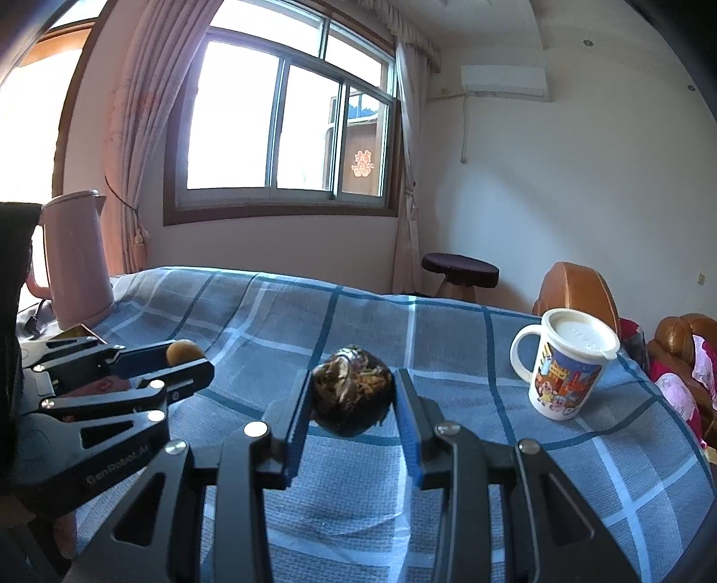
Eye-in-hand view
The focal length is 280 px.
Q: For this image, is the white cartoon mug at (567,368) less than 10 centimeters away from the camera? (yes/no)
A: no
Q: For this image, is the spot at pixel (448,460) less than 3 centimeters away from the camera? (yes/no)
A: no
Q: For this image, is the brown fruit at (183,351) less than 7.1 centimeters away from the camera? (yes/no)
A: no
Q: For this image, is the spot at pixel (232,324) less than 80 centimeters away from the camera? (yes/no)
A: yes
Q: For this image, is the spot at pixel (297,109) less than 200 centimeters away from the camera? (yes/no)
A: yes
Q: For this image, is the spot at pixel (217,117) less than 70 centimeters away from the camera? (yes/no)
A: no
